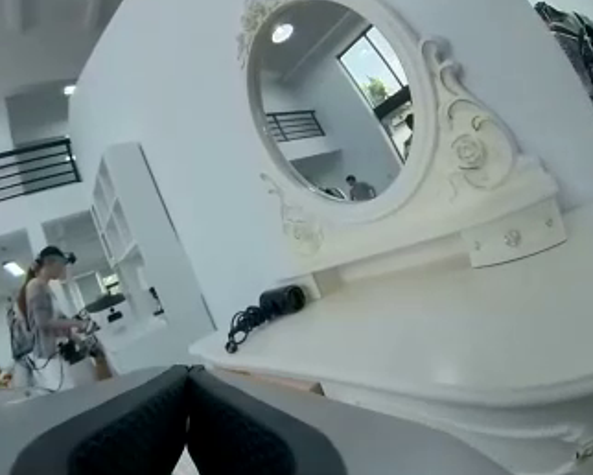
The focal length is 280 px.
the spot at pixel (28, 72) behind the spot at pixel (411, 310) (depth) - 216.8 cm.
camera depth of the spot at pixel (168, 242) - 148.9 cm.
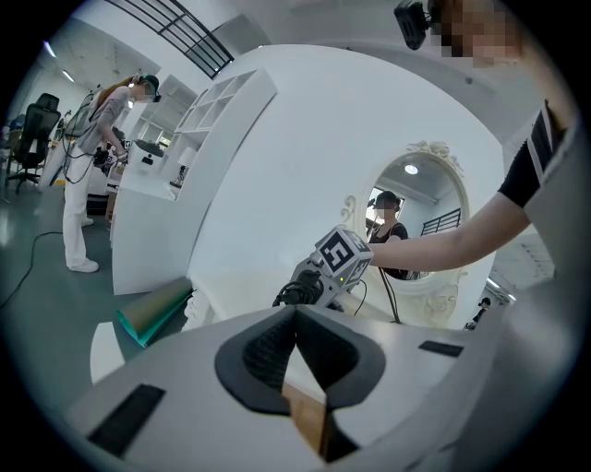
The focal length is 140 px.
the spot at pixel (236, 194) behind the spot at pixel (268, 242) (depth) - 14.3 cm.
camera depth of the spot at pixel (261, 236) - 71.4 cm.
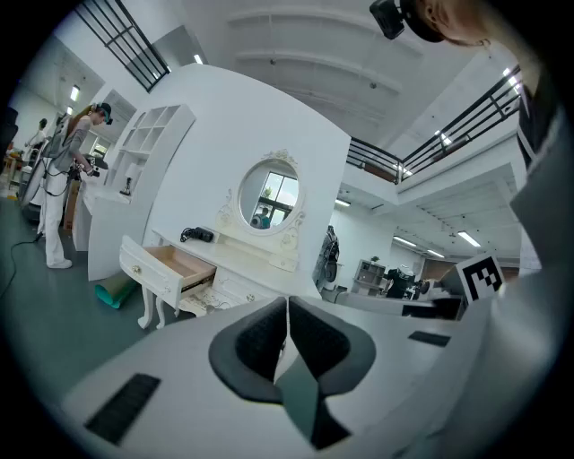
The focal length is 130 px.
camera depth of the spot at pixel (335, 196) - 101.0 cm.
